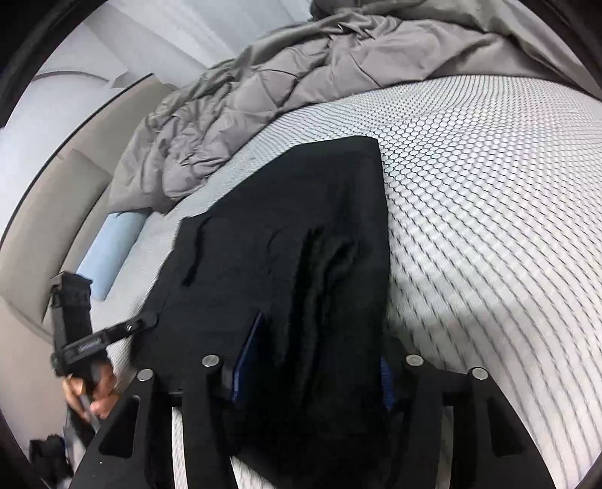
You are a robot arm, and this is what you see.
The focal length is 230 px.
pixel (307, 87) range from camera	38.8 centimeters
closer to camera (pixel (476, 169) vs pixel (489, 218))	pixel (489, 218)
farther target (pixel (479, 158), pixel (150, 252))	pixel (150, 252)
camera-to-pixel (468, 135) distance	15.8 centimeters
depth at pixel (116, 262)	60.6 centimeters
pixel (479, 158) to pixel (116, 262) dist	94.5 centimeters
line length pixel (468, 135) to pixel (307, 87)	36.3 centimeters
